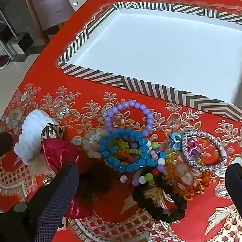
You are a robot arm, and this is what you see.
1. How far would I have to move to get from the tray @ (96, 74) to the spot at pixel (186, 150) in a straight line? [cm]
around 18.6 cm
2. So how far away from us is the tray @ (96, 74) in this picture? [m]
around 0.314 m
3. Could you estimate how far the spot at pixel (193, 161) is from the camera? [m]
around 0.220 m
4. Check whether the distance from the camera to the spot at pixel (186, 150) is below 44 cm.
yep
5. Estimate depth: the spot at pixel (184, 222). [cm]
around 19.6 cm
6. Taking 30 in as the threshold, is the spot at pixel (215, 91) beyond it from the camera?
nope
